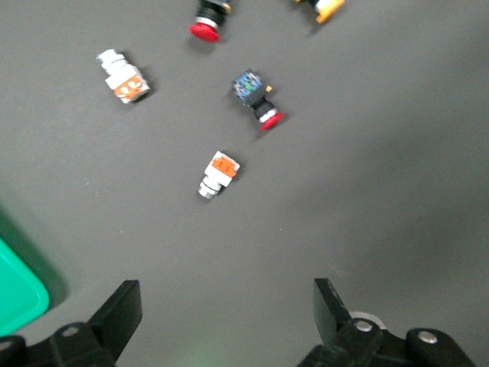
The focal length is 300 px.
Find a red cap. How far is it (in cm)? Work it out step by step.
Location: (202, 30)
Opposite edges: (189, 26), (219, 37)
Apparent size = sqrt((219 - 189)^2 + (37 - 26)^2) = 32 px
Actual size: about 3.8 cm
Depth = focal length * actual size / apparent size = 300 * 3.8 / 32 = 35.6 cm
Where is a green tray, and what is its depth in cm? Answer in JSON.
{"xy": [24, 298], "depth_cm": 46.7}
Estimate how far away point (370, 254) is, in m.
0.48
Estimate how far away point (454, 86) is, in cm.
42.5
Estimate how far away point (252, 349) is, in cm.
52.0
